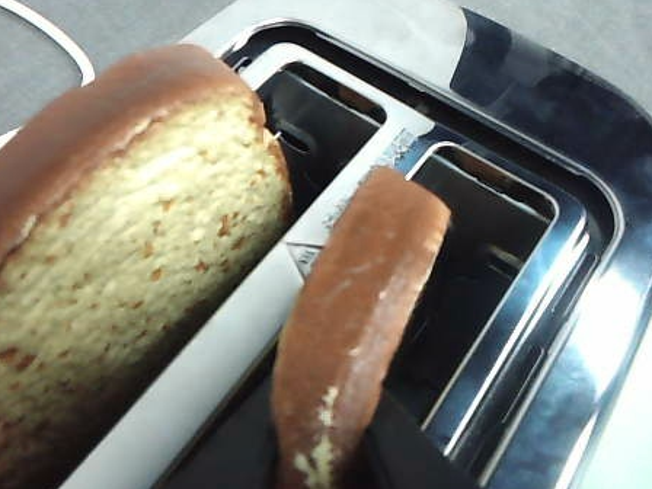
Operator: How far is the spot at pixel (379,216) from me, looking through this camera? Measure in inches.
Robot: 4.0 inches
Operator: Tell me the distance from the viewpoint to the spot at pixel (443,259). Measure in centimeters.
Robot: 19.9 centimeters
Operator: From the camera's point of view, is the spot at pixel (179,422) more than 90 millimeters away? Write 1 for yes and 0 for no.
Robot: 1
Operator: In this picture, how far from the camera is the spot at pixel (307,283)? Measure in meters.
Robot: 0.099 meters
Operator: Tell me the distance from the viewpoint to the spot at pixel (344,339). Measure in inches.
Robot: 3.6 inches
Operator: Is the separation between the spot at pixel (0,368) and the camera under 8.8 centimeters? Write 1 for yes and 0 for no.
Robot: 0
